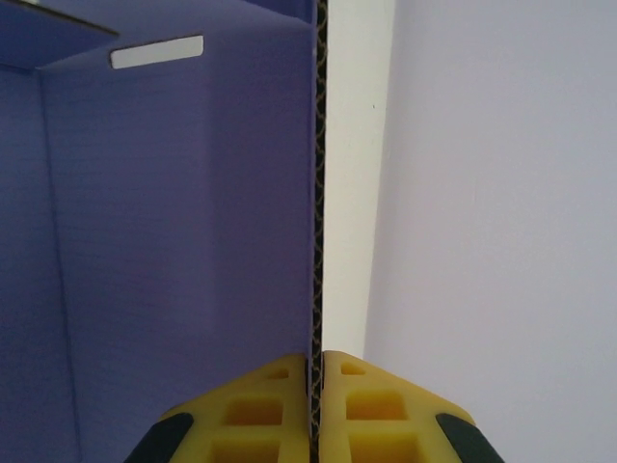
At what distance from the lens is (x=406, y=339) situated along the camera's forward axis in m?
0.53

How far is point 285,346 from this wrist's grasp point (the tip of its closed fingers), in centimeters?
2.4

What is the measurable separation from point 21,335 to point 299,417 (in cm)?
12.8

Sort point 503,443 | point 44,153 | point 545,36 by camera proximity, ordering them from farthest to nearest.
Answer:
point 503,443 > point 545,36 > point 44,153

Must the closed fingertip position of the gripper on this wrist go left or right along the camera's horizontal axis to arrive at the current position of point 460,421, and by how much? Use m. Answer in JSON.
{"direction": "right", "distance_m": 0.023}

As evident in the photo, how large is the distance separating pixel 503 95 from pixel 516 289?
235 millimetres

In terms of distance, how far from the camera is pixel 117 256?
0.14 metres

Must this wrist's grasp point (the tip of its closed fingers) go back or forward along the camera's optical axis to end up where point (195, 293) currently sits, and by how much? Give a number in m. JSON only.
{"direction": "forward", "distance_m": 0.034}

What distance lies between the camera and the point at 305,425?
6.1 cm

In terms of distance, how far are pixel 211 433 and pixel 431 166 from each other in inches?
18.59

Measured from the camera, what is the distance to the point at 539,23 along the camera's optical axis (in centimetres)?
41.8

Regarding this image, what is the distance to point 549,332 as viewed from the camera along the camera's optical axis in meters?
0.45

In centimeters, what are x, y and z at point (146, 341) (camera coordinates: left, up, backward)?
(6.0, -4.1, -13.7)

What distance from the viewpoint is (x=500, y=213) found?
45.8cm

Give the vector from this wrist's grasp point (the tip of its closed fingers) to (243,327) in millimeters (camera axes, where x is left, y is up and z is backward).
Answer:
(23, 4, -29)

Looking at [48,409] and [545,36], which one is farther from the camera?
[545,36]

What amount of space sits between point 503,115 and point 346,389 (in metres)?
0.46

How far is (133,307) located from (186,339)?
0.03 m

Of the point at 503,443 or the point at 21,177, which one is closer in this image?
the point at 21,177

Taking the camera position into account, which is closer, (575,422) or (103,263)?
(103,263)

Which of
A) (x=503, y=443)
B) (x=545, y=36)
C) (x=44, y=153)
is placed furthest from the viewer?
(x=503, y=443)

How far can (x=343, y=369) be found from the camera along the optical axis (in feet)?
0.27

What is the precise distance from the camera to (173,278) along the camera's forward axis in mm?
130

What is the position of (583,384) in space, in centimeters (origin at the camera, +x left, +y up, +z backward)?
(-32.6, -18.3, -44.5)

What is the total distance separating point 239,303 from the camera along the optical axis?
0.12m

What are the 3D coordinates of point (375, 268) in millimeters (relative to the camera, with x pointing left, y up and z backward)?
(-91, -53, -531)

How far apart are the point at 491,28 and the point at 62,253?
49.0 cm
